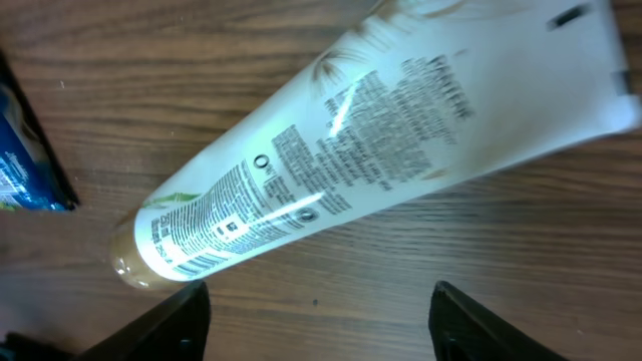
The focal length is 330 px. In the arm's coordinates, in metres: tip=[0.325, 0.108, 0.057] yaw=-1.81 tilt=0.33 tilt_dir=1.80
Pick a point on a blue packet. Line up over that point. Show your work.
Blue packet: at (34, 185)
Where the gripper would land: (360, 181)
Offset right in the image: about -0.202 m
Offset up in the image: about -0.034 m
Image right, in the arm's axes = (cos(yaw), sin(yaw)) = (cos(-1.81), sin(-1.81)) = (-0.237, -0.972)
Image up, in the arm's axes = (-sin(yaw), cos(yaw)) = (0.972, -0.237)
Move = offset right * image right + offset up * image up = -0.202 * (-0.237, -0.972) + (-0.034) * (0.972, -0.237) = (0.015, 0.204) m
Target = tip + move = (0.325, 0.108) + (0.015, 0.204) = (0.340, 0.312) m
Distance to move = sqrt(0.015^2 + 0.204^2) = 0.205 m
Lined up before moving (within 0.02 m)? 0.205 >= 0.02, so no
